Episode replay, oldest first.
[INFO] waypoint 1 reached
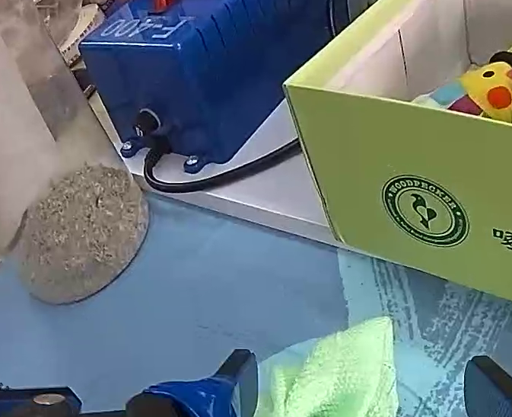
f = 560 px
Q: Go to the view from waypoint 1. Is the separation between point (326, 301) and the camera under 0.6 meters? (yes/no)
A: yes
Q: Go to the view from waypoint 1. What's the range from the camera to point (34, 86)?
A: 0.25 meters
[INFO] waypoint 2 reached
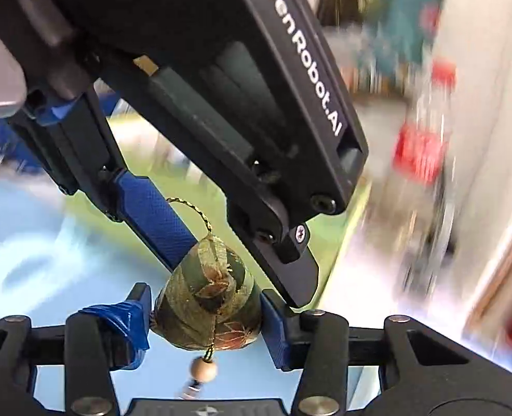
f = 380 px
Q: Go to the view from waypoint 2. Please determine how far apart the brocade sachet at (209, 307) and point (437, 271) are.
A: 0.30 meters
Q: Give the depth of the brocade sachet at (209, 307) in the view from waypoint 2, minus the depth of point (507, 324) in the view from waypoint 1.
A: -0.10 meters
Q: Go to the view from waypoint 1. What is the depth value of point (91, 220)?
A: 0.29 meters
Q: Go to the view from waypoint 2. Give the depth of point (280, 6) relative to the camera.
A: 0.07 meters
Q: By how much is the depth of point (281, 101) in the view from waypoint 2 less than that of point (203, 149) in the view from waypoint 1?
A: 0.25 meters
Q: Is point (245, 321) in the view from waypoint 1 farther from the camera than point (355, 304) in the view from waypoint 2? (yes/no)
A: no
